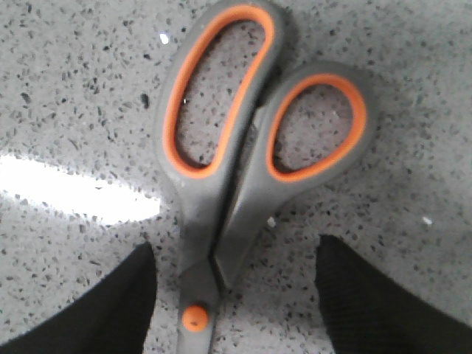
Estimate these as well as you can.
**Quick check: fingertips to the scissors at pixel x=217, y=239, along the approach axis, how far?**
2.1 cm.

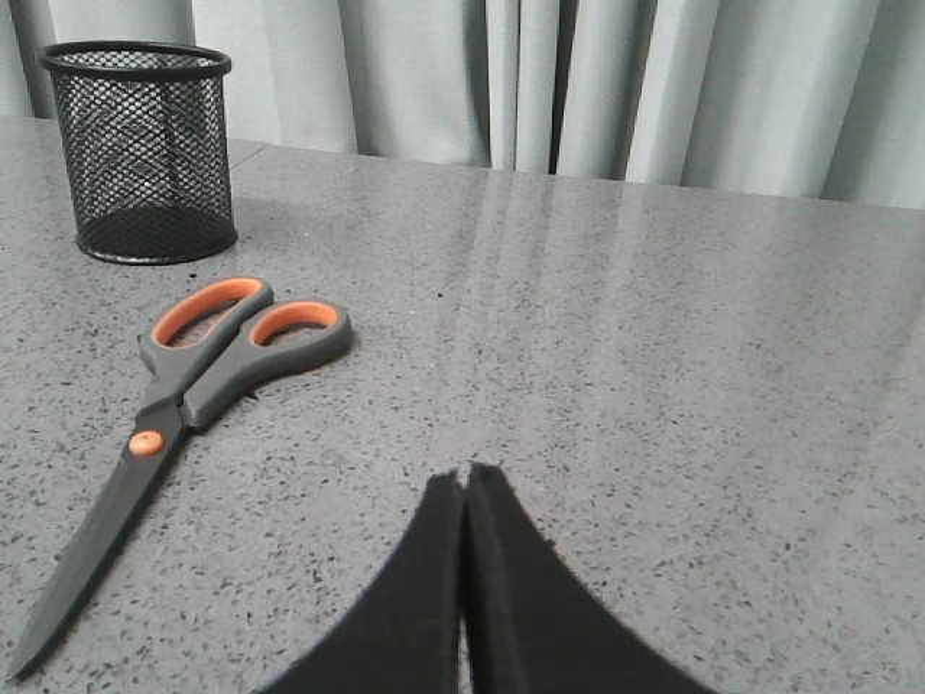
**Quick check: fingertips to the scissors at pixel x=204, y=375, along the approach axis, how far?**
14.3 cm.

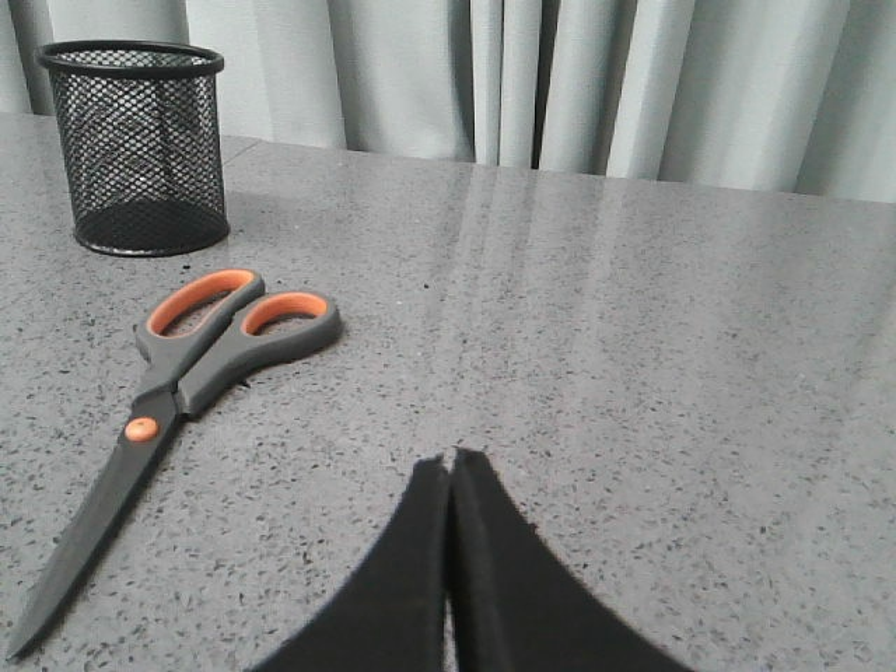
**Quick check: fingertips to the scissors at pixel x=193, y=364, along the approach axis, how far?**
14.5 cm.

